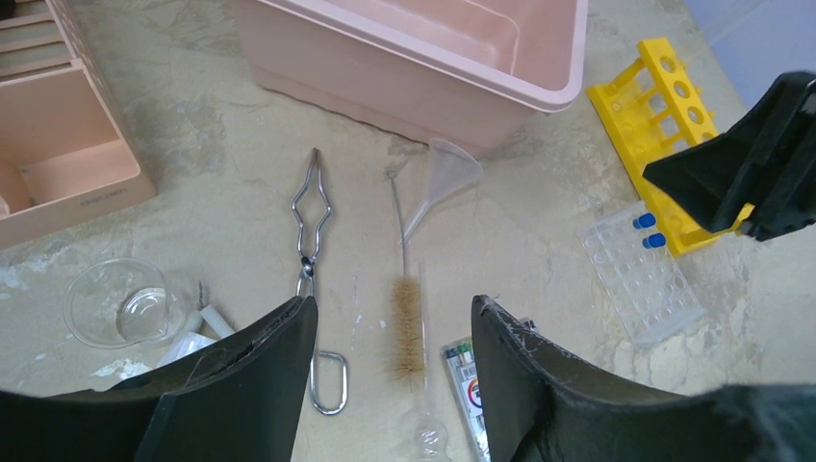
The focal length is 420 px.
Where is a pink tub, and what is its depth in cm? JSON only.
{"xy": [432, 67], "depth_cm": 29.4}
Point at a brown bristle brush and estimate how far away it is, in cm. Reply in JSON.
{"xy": [406, 291], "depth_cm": 36.7}
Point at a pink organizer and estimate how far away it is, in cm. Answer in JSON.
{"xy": [72, 173], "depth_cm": 33.2}
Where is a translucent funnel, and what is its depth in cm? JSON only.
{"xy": [454, 168], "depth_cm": 42.9}
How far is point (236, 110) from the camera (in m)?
0.389
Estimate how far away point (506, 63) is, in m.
0.462
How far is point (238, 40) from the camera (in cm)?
41.3
